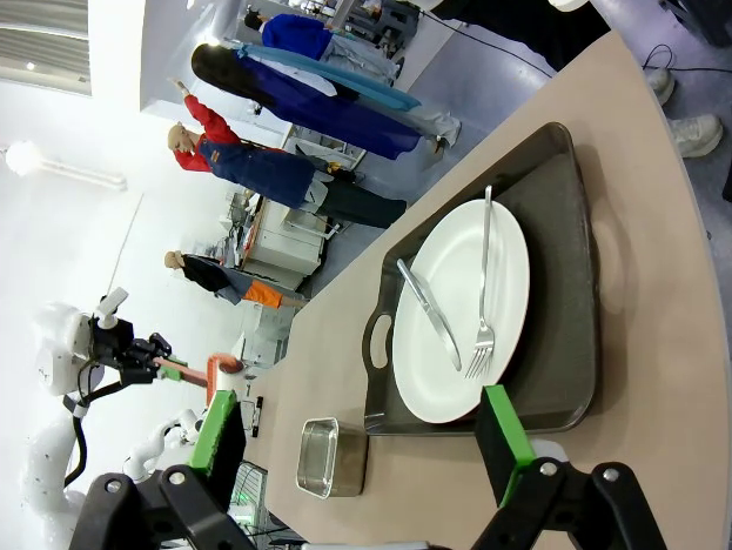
Q: I need to know which of pixel (x=75, y=357) and pixel (x=71, y=295) is farther from the camera.
A: Pixel (x=71, y=295)
Q: how about pixel (x=194, y=295), is it farther than 810 cm from the camera
Yes or no?
A: No
Q: I'd like the distance from the camera to pixel (x=75, y=263).
A: 437 cm
Q: If I'm looking through this camera, how far away is pixel (x=13, y=253)?
A: 393 cm
Q: Say whether pixel (x=294, y=281) is located less than 300 cm from the camera that shot this. Yes or no?
A: No
Q: Depth estimate for pixel (x=291, y=275), please.
A: 467 cm
Q: Give the 3D distance separating pixel (x=294, y=281) and pixel (x=13, y=253).
A: 361 cm
